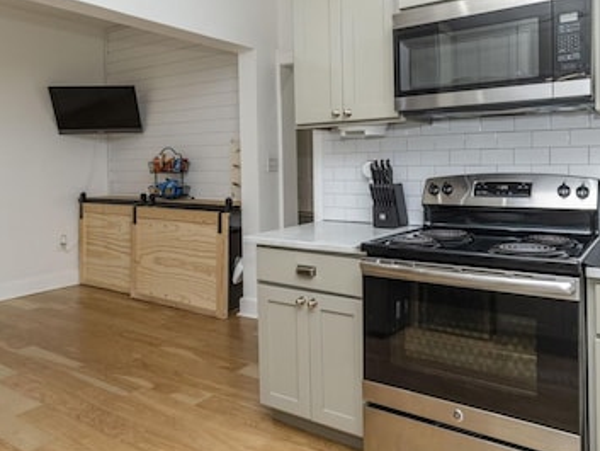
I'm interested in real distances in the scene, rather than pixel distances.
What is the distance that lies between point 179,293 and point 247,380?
74.3 inches

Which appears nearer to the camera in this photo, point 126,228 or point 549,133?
point 549,133

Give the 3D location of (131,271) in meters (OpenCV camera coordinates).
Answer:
(-1.65, 0.45, 5.31)

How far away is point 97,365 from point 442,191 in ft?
8.33

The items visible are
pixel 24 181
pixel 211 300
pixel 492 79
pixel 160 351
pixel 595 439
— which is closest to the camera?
pixel 595 439

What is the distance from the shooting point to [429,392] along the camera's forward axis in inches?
72.8

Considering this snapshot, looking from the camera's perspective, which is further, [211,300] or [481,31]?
[211,300]

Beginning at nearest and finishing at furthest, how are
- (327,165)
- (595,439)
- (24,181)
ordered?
1. (595,439)
2. (327,165)
3. (24,181)

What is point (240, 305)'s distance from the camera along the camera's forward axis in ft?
15.1

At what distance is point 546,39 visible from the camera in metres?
1.81

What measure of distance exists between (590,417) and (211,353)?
8.60ft

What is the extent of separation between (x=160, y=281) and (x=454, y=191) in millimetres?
3454

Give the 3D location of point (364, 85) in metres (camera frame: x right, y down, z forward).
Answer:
(0.31, -0.66, 2.42)

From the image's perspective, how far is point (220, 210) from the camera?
4543mm

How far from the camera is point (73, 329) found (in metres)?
4.32

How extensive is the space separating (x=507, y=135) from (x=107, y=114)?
174 inches

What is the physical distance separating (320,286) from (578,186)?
45.4 inches

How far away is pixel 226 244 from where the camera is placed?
14.7 ft

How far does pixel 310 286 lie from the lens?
2.28 meters

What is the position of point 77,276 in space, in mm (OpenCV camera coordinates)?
(-2418, 559, 5943)

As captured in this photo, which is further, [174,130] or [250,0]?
[174,130]

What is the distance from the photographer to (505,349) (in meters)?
1.66

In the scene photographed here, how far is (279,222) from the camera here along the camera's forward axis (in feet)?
15.0
